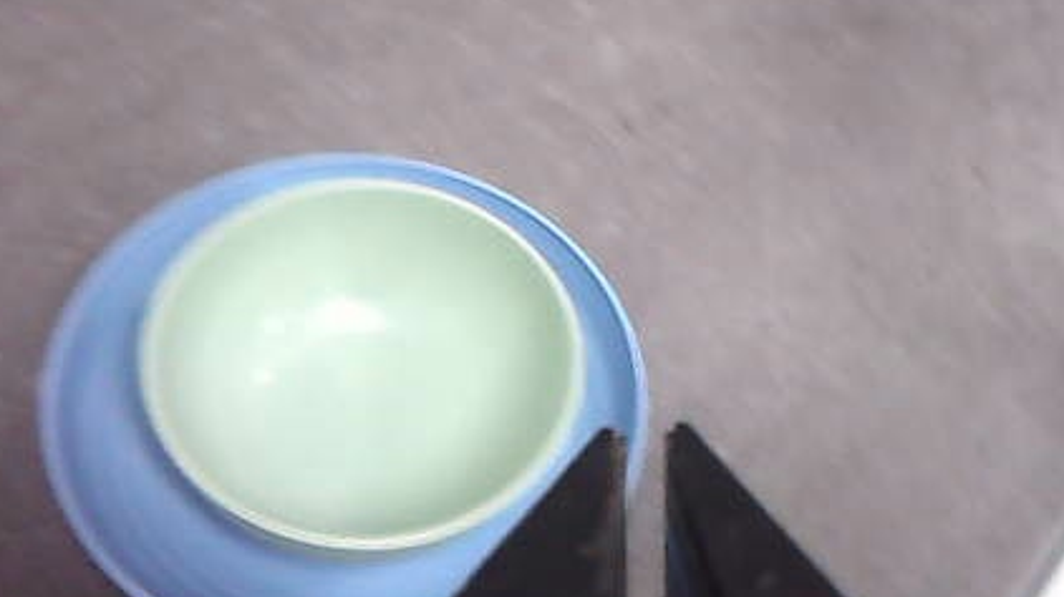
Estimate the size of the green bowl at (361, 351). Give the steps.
True size ≈ 14.4 cm
Edges: (139, 363), (581, 363)
Size in the image = 581 - 139 = 442 px
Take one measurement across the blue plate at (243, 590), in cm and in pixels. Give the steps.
True size ≈ 20.5 cm
Edges: (92, 554), (559, 232)
Size in the image = √((559 - 92)² + (554 - 232)²) = 567 px
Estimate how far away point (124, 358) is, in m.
0.407
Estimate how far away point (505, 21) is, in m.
0.571
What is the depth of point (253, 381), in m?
0.405
